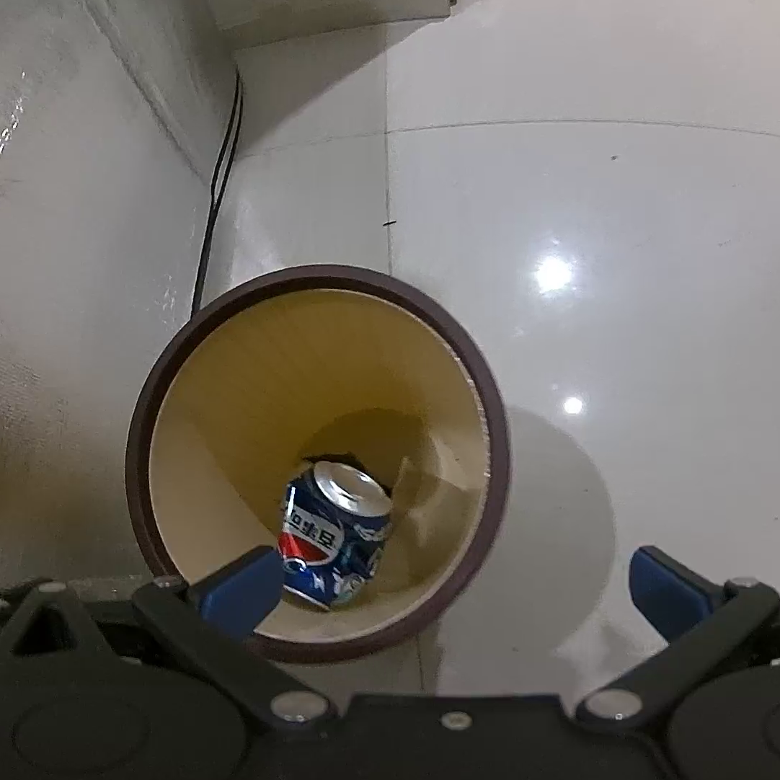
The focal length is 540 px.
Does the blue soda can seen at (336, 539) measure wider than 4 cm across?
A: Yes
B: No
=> A
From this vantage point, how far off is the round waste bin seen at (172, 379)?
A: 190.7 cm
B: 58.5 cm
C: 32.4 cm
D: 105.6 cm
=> C
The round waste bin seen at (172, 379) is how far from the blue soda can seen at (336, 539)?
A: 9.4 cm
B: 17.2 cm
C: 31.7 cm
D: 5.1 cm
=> B
